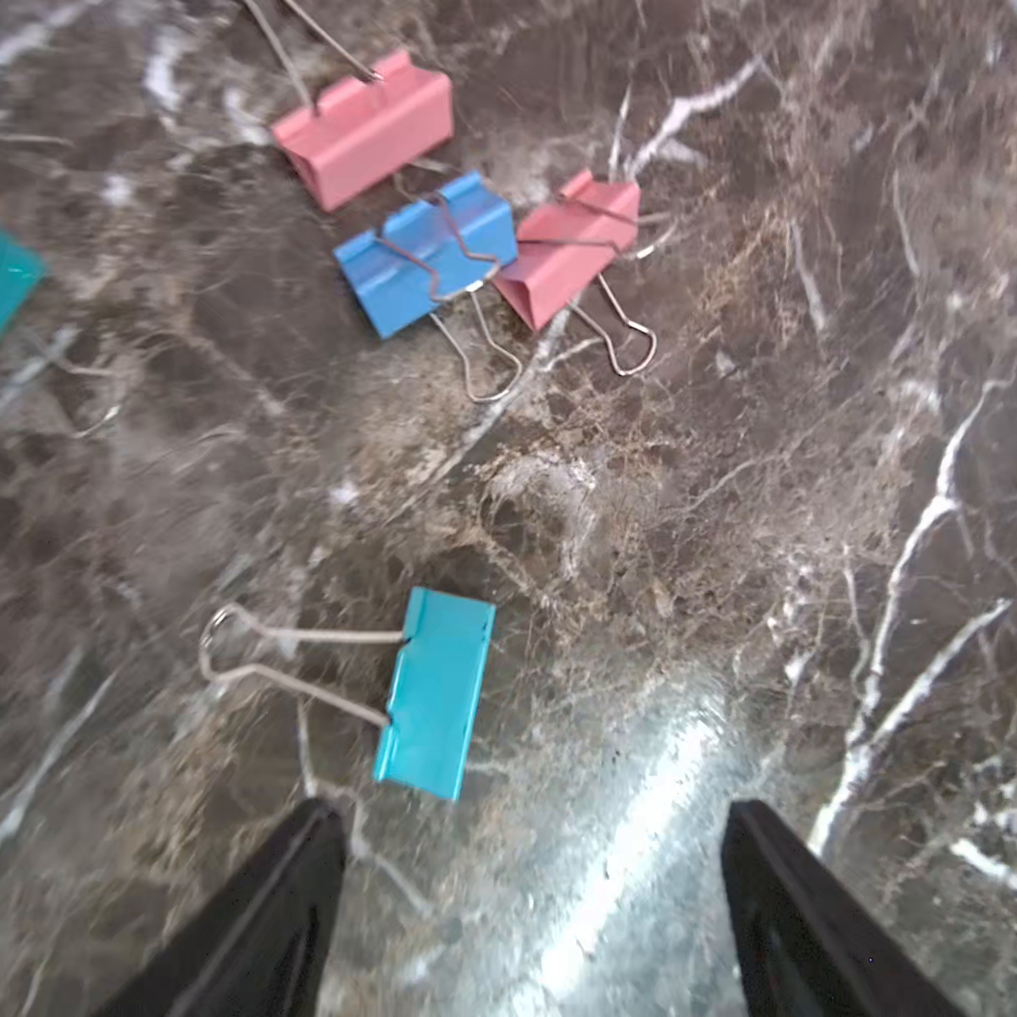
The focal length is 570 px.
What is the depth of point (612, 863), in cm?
18.5
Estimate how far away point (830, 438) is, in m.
0.218
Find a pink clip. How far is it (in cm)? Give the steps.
Position in the image: (378, 125)
Edges: (296, 170), (448, 76)
Span in pixels = sqrt((448 - 296)**2 + (170 - 76)**2) = 179 px
True span ~ 5.5 cm
Distance = focal length * true span / span in pixels = 570 * 5.5 / 179 = 17.5 cm
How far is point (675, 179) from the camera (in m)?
0.214
